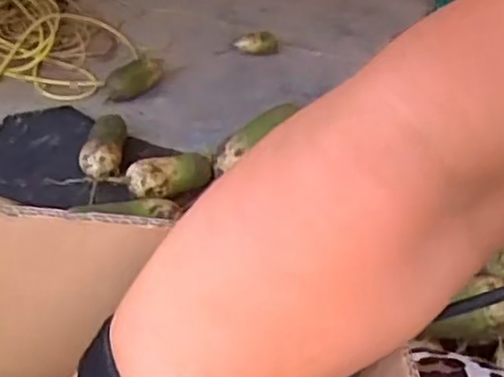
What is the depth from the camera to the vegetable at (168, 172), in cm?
106.3
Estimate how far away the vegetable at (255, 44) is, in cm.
145.0
